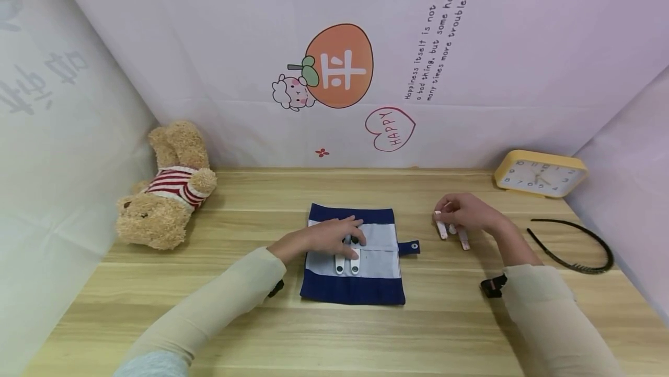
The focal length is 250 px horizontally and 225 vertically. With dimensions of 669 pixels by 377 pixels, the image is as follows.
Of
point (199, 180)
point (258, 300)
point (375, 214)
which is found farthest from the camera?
point (375, 214)

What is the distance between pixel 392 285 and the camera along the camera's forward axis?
441 mm

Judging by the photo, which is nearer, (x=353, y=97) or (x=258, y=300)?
(x=258, y=300)

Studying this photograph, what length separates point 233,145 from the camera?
61.8 centimetres

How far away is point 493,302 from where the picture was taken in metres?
0.43

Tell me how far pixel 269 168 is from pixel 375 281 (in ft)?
1.35

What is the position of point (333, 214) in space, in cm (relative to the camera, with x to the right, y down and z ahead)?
(1.2, 6.6, 55.6)

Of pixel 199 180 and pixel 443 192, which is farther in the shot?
pixel 443 192

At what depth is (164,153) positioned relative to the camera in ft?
1.86

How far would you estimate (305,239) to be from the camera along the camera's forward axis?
400 mm

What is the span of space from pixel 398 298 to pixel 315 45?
496mm

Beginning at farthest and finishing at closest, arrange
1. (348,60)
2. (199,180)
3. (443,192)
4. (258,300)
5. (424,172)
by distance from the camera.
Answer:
(424,172)
(443,192)
(199,180)
(348,60)
(258,300)

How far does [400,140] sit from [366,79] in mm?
191

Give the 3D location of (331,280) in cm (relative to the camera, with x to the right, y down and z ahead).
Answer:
(0.6, 18.6, 45.0)

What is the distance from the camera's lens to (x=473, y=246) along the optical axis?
1.649 ft

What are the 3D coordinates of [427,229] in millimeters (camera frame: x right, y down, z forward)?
(211, 100, 530)

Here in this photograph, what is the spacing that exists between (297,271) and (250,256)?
0.13 m

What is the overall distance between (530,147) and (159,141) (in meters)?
0.85

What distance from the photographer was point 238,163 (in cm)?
66.2

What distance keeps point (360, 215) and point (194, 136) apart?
411 mm

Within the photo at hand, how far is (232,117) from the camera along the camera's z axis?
0.55 metres

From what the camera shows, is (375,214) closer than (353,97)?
No

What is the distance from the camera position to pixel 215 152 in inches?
25.18
